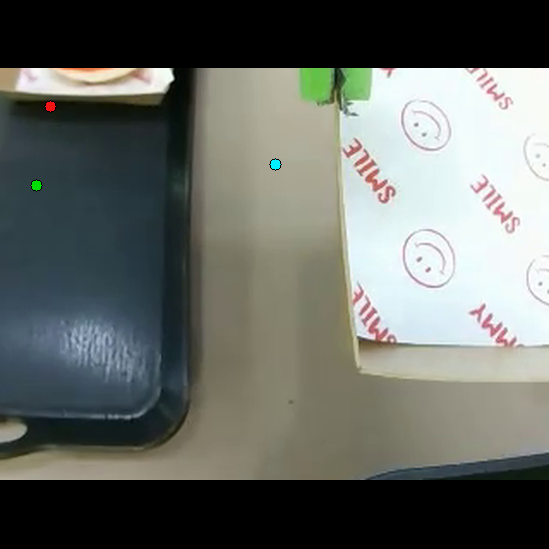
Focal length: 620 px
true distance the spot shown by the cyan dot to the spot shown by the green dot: 7 inches.
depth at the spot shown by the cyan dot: 17 inches.
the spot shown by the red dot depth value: 17 inches.
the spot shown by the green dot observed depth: 16 inches.
